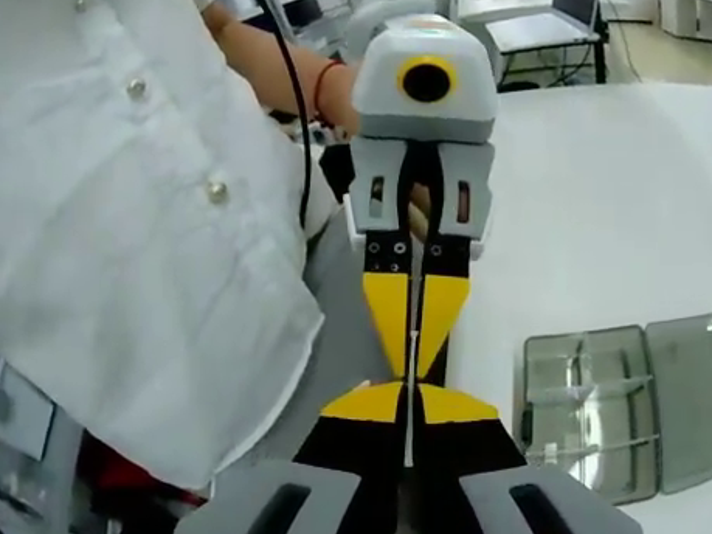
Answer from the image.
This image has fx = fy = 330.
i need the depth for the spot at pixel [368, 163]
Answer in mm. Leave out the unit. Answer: 174
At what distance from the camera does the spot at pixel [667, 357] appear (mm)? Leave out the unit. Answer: 189
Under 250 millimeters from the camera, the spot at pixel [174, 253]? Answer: Yes
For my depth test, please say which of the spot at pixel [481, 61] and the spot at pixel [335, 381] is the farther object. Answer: spot at pixel [335, 381]
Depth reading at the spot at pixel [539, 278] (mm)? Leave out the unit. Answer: 337
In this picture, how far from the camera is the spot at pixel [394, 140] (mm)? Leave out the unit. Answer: 176
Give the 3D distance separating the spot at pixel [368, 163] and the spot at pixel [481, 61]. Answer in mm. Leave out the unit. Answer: 82
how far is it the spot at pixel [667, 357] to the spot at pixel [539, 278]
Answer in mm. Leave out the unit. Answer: 180
